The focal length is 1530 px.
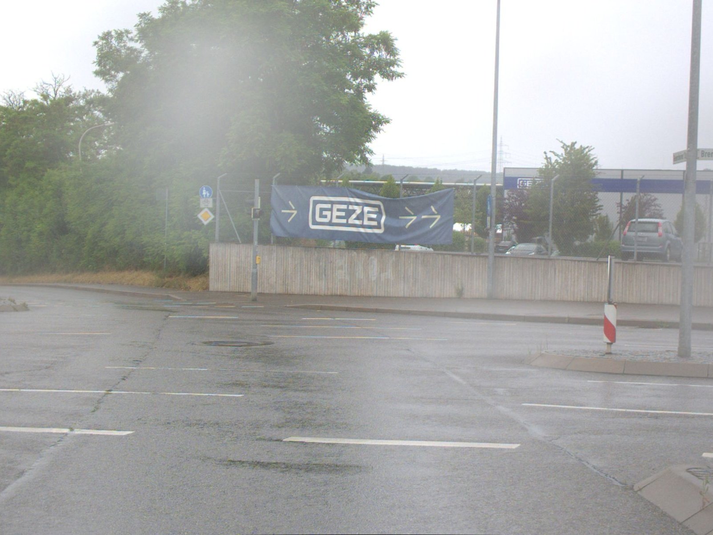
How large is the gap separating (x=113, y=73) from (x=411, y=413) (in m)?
55.2

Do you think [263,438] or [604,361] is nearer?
[263,438]

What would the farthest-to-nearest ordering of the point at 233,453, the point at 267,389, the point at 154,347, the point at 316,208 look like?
the point at 316,208 → the point at 154,347 → the point at 267,389 → the point at 233,453

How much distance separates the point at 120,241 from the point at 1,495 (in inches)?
2399

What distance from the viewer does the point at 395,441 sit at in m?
12.0

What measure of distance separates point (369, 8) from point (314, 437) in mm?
39565

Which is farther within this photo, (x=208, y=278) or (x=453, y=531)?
(x=208, y=278)

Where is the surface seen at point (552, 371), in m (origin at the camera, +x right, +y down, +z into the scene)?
(2.44, 1.28, 19.03)

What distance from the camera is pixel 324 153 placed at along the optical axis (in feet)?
160

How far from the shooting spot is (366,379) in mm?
17727

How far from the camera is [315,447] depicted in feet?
37.7

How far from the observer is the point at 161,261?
61.7 metres

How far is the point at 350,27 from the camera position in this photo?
51.0m

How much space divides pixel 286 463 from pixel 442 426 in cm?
256

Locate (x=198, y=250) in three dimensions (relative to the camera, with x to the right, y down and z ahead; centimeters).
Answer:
(-536, -59, 5194)

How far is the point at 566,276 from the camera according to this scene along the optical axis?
38276 mm

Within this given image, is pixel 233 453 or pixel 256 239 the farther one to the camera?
pixel 256 239

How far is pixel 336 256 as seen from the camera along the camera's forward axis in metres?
43.8

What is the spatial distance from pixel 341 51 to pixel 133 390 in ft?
115

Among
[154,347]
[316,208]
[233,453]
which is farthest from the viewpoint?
[316,208]

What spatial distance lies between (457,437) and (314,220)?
107 feet

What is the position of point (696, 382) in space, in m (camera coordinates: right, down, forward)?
(4.04, 1.35, 18.11)

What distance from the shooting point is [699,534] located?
8.04 meters
